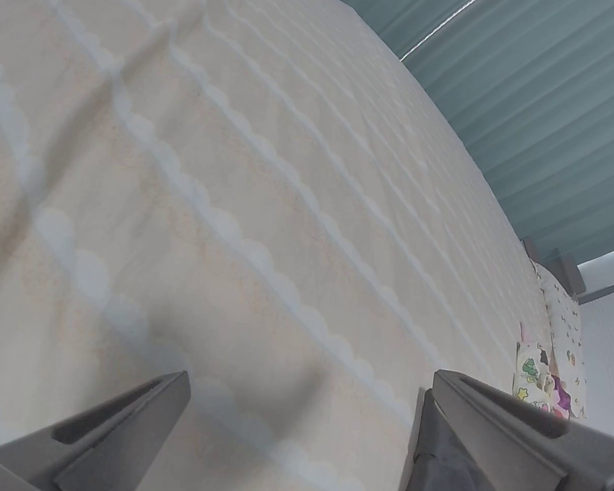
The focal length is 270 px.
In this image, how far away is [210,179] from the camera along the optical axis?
161 mm

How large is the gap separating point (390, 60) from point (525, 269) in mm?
975

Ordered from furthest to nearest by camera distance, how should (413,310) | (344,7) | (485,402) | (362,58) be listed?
(344,7)
(362,58)
(413,310)
(485,402)

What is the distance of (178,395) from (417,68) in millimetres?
1576

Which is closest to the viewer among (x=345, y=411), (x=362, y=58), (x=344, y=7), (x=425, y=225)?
(x=345, y=411)

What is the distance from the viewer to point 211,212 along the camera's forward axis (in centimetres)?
15.3

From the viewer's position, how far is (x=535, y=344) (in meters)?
0.46

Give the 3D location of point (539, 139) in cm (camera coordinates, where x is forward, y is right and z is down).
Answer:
(106.3, 121.7, -55.8)

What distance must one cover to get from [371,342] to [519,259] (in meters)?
1.05

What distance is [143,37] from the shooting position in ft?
0.53

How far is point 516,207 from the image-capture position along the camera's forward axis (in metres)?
1.33

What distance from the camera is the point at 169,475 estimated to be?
85 mm

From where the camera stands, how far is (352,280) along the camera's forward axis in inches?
8.23

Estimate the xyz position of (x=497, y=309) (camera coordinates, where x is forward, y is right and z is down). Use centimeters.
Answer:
(45.0, 37.6, 12.7)

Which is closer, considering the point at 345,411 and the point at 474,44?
the point at 345,411

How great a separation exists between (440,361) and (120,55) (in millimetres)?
394

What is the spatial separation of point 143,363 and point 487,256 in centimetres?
63.6

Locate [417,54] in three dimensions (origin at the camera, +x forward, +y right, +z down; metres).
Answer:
(1.119, 0.562, -0.972)

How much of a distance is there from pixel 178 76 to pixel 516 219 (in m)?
1.83

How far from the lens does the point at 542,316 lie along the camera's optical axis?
2.778 feet

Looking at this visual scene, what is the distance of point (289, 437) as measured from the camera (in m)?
0.13

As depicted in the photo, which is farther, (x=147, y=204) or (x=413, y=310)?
(x=413, y=310)

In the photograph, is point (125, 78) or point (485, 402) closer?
point (485, 402)
